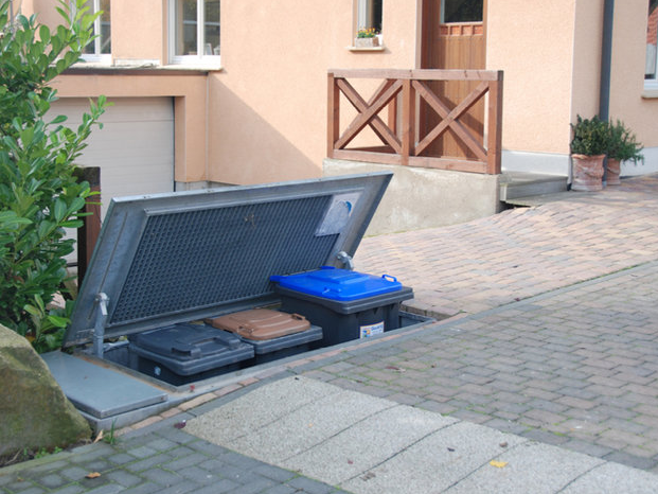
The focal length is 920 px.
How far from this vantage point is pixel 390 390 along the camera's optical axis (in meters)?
4.86

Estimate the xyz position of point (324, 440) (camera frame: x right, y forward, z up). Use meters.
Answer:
(-0.02, 4.26, -0.89)

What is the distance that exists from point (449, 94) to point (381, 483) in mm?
9330

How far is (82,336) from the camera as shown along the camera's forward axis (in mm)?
5440

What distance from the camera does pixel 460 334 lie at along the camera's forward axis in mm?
5928

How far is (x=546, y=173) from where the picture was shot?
37.0 ft

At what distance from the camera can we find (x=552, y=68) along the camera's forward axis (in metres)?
11.1

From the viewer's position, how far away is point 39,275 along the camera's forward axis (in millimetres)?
5290

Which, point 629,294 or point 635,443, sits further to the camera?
point 629,294

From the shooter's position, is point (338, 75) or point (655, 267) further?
point (338, 75)

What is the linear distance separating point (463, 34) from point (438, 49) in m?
0.48

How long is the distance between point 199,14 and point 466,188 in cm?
762

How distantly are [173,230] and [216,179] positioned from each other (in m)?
10.9

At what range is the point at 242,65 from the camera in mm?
15264

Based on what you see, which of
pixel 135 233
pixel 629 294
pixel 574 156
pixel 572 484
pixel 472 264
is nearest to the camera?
pixel 572 484

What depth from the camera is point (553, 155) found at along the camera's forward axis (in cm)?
1120

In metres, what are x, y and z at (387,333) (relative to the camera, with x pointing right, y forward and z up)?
(0.38, 6.02, -0.56)

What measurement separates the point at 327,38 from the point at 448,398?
9.83 meters

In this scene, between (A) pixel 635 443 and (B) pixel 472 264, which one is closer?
(A) pixel 635 443

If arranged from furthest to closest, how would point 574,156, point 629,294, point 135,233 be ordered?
point 574,156 > point 629,294 > point 135,233

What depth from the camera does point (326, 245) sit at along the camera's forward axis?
6605mm

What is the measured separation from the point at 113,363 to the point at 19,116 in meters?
1.57

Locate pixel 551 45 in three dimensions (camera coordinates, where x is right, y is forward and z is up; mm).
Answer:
(2671, 11059, 2423)
